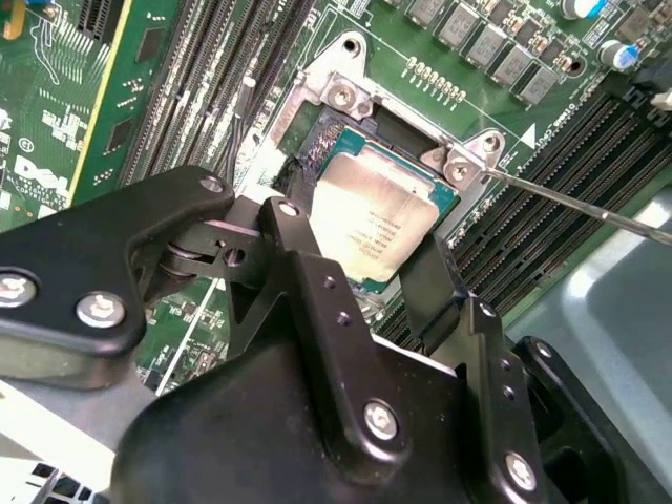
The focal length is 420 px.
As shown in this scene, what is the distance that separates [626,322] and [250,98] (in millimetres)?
148

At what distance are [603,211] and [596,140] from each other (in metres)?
0.056

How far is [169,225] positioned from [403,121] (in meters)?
0.084

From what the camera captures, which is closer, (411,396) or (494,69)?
(411,396)

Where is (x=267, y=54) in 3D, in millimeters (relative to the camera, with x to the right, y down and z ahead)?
(-21, -60, 128)

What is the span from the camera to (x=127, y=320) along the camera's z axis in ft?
0.210

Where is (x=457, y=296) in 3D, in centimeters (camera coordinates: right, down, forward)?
(3.6, 1.4, 12.3)

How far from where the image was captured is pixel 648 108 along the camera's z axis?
12.2 centimetres

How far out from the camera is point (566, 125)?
13.7 centimetres

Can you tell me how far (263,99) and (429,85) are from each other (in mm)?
54

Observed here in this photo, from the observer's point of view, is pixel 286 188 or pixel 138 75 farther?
pixel 286 188

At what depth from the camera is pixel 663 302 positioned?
135 mm

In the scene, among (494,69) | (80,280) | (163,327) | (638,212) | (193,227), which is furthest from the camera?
(163,327)

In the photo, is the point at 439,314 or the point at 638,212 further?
the point at 638,212

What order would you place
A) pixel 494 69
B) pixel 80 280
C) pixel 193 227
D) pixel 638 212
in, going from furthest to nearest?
pixel 638 212 > pixel 494 69 > pixel 193 227 > pixel 80 280

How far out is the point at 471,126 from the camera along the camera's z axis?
0.138m

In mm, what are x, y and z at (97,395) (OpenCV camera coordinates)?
(-36, 22, 62)

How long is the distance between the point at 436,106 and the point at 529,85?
28mm

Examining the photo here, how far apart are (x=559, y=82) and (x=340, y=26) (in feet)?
0.232

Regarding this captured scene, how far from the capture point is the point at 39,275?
0.063 metres

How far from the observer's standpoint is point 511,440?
75 mm

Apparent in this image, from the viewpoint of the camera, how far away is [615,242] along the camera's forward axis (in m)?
0.157

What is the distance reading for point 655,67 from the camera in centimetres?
11.5
